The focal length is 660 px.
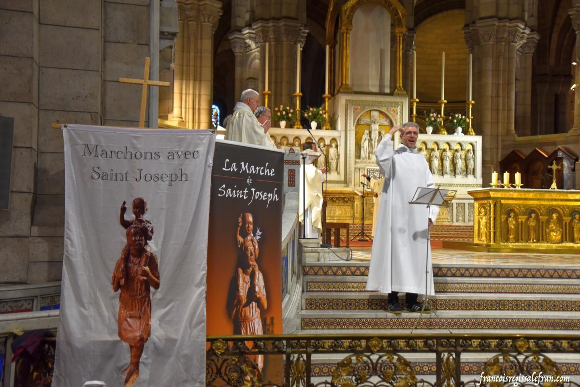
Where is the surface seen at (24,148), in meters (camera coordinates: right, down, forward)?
(-2.04, -0.35, 5.03)

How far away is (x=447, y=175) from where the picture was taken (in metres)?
15.9

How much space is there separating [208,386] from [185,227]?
3.61 ft

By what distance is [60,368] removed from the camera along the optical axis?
164 inches

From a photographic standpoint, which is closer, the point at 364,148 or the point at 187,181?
the point at 187,181

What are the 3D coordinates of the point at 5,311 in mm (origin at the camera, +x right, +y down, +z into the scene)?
(-2079, 865, 4789)

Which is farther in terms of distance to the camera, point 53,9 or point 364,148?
point 364,148

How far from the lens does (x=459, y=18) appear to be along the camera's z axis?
30.0 metres

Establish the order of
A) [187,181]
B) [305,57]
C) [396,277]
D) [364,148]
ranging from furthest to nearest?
1. [305,57]
2. [364,148]
3. [396,277]
4. [187,181]

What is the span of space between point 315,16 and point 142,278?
27068mm

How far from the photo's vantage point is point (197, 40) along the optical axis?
19797 millimetres

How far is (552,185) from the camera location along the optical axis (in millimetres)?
12867

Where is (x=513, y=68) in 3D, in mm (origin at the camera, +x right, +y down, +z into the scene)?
(6797, -3800, 19969)

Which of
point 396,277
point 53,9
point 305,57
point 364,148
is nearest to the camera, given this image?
point 53,9

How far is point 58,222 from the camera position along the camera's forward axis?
5.20 metres

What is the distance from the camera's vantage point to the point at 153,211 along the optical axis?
4.37 metres

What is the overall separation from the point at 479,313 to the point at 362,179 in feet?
27.6

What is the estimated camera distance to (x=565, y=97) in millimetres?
26609

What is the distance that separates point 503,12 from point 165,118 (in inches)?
419

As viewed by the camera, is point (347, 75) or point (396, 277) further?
point (347, 75)

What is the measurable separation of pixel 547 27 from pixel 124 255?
2667 centimetres

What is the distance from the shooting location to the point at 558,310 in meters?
7.27

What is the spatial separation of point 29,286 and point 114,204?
117 centimetres
